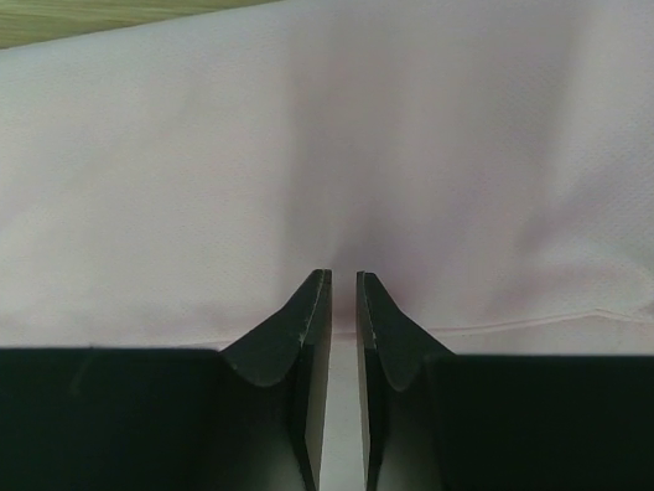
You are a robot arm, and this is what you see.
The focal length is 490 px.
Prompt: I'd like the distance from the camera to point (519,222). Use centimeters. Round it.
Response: 15 cm

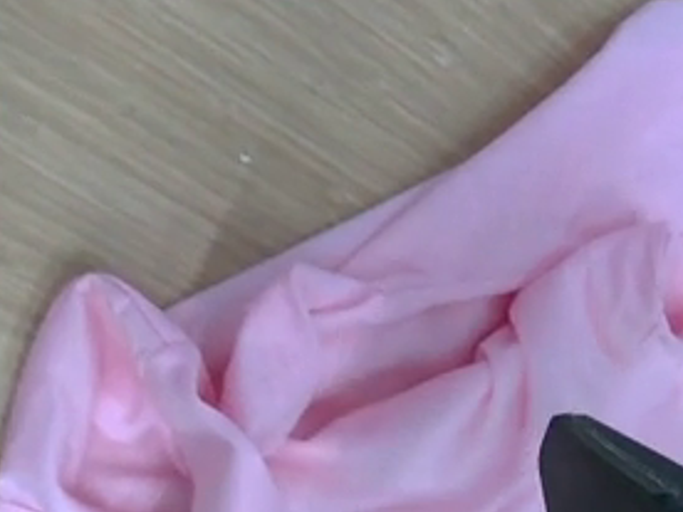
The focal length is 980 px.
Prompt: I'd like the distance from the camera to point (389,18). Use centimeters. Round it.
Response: 39 cm

